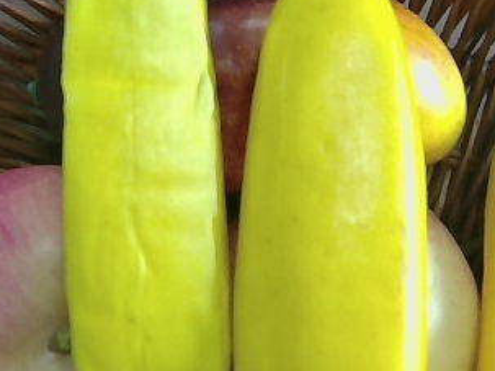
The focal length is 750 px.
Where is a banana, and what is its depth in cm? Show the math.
Location: (332, 280)
Endpoints: (240, 211), (425, 211)
Span in pixels = 425 - 240 = 185 px
True span ≈ 3.9 cm
Depth = focal length × true span / span in pixels = 750 × 3.9 / 185 = 15.8 cm
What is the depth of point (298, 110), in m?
0.16
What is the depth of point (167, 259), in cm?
15.6
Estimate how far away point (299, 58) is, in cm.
16.5
